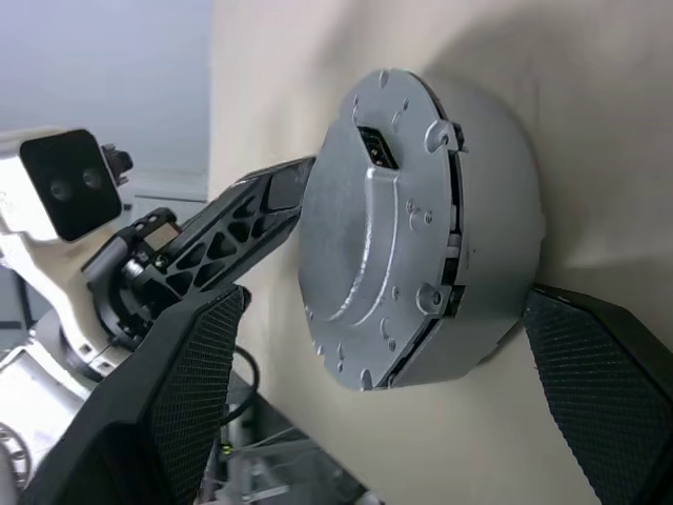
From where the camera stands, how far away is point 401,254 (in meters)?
0.092

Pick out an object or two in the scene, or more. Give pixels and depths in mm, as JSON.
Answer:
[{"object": "round silver motor housing", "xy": [422, 243], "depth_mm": 86}]

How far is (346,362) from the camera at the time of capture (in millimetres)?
109

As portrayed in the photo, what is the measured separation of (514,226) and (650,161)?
0.028m

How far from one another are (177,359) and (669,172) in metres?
0.095

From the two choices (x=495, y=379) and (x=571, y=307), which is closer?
(x=571, y=307)

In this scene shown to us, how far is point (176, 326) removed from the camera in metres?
0.072

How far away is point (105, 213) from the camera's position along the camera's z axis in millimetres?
172

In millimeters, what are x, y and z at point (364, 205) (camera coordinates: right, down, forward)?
(8, -11, 100)

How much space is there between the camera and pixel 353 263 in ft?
0.340

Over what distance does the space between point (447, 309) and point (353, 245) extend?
0.030 meters

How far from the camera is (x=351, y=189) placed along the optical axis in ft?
0.356

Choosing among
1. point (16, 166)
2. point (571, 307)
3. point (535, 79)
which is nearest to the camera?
point (571, 307)

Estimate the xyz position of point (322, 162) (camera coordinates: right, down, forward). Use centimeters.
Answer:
(-0.3, -2.9, 13.4)

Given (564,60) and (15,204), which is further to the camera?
(15,204)

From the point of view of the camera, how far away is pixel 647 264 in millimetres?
81

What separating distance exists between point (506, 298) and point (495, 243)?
0.043ft

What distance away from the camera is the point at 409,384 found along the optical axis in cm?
9.9
